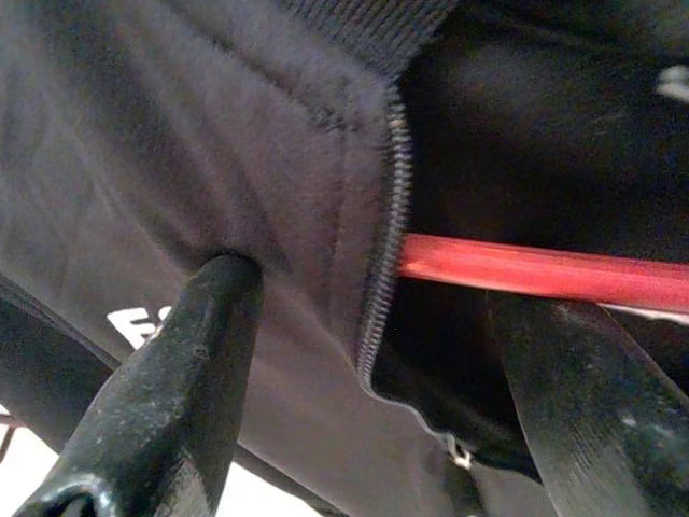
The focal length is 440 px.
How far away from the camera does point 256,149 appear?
0.250 ft

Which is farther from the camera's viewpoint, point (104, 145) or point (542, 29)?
point (104, 145)

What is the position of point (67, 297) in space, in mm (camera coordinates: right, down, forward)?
(-118, 18, 181)

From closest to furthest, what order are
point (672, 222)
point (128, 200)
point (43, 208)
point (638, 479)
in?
point (638, 479), point (672, 222), point (128, 200), point (43, 208)

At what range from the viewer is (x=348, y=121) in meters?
0.06

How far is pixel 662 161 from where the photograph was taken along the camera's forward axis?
7.1 cm

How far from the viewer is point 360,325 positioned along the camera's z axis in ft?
0.29

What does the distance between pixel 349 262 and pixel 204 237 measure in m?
0.04

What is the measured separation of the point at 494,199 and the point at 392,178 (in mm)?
21

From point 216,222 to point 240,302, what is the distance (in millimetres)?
24

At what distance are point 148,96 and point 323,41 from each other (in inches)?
1.55

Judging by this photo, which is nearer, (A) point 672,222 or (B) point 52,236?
(A) point 672,222

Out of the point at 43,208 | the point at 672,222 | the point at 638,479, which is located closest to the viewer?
the point at 638,479

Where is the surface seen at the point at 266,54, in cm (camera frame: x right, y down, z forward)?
(-1.3, -3.1, 6.7)

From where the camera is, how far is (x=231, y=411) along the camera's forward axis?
72mm

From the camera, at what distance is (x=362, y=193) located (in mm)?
71

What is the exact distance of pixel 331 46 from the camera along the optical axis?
6.4 centimetres

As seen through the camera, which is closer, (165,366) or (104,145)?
(165,366)

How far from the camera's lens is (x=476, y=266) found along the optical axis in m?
0.07

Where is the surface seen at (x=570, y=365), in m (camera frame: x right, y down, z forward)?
(0.033, 0.017, 0.066)

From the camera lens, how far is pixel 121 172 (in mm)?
92

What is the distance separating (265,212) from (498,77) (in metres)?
0.05

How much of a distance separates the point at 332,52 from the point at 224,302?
0.04 m
